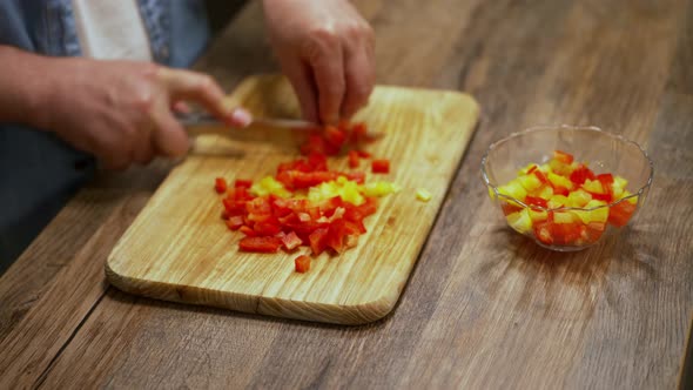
The wooden cutting board measures 20.5 centimeters across.
Measured from the camera, the wooden cutting board is 93.4 centimeters away.
